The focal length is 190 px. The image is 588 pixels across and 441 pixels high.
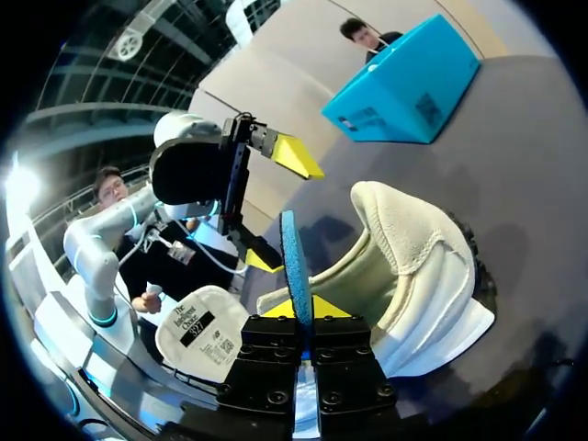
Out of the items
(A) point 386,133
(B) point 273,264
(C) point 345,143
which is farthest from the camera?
(C) point 345,143

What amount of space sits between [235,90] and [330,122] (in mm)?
858

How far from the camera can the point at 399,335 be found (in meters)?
0.066

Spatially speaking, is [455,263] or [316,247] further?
[316,247]

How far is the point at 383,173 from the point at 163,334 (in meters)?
0.362

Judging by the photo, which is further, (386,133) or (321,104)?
(321,104)

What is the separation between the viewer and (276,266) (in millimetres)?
166

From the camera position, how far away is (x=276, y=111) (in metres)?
1.366

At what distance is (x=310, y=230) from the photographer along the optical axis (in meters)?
0.453

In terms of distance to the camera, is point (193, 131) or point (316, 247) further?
point (316, 247)

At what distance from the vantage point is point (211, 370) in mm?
98

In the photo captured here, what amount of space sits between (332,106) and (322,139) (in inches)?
47.34

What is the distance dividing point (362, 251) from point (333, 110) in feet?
1.410

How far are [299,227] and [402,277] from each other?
0.471 m

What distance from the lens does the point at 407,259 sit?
0.066 meters

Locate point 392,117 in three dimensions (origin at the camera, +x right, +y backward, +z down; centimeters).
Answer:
(13.8, -25.3, -17.4)

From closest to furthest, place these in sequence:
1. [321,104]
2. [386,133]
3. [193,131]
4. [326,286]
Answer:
[326,286] → [193,131] → [386,133] → [321,104]

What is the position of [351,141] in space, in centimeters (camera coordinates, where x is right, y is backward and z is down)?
(14.5, -57.8, -27.7)

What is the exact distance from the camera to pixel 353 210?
1.089ft

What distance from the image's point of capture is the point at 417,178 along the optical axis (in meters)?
0.228

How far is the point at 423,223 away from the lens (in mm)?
68

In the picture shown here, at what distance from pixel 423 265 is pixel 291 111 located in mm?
1644

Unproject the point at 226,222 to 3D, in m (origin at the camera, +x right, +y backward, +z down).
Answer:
(-0.090, -0.203, -0.003)
